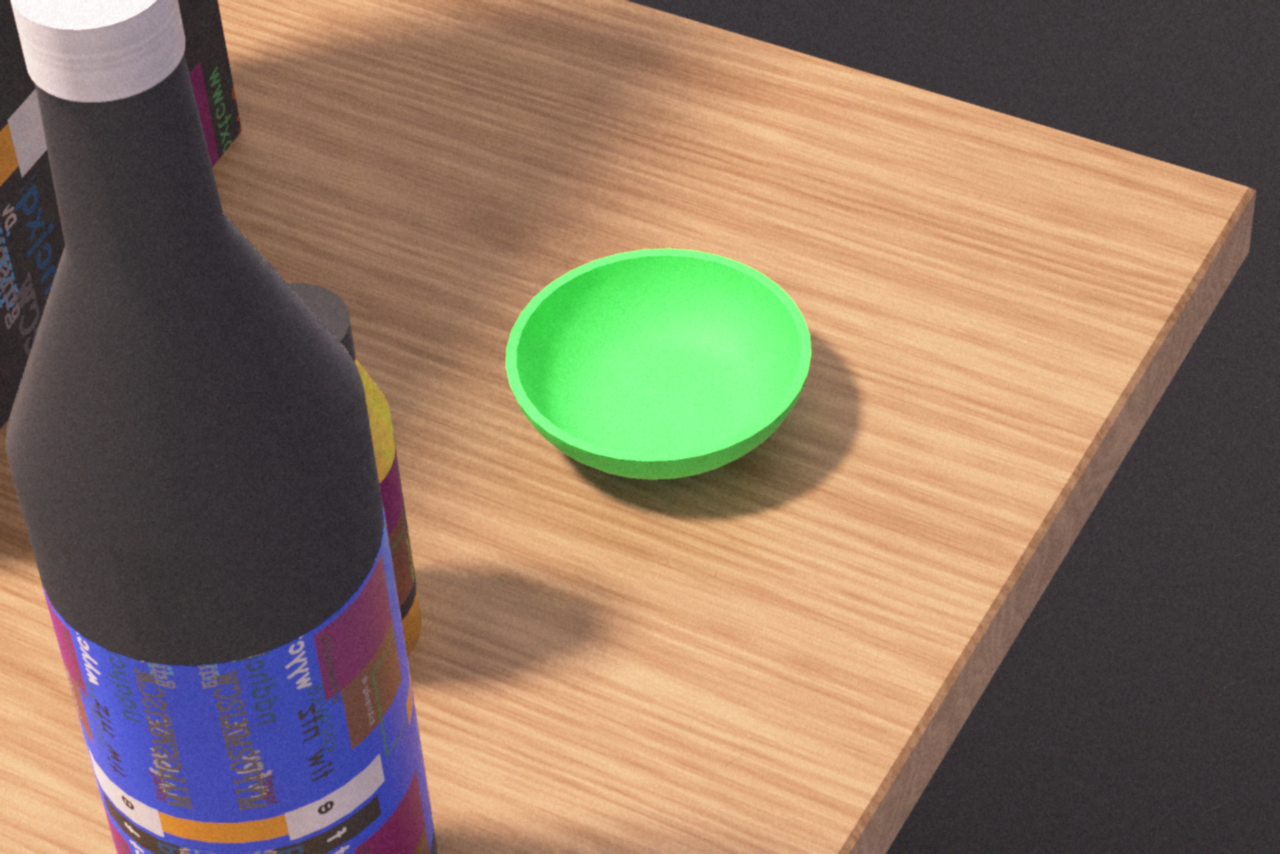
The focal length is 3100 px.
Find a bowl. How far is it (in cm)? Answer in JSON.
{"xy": [658, 362], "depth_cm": 92.1}
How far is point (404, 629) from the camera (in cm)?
84.3
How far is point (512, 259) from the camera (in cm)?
96.2
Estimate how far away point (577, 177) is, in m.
0.988
